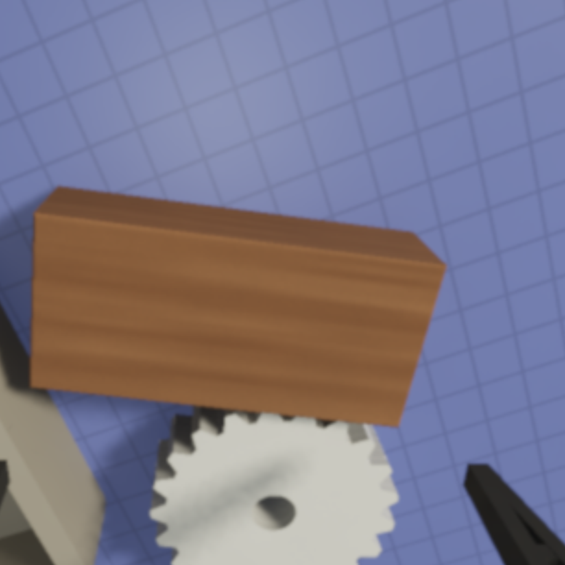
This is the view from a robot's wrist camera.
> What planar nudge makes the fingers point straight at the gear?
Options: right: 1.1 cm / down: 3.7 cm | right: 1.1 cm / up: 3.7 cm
right: 1.1 cm / down: 3.7 cm
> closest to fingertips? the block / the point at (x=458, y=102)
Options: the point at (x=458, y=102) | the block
the block
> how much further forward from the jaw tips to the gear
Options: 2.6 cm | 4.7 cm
2.6 cm
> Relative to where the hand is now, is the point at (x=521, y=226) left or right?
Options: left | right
right
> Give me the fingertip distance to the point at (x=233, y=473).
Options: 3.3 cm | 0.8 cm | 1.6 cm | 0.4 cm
3.3 cm
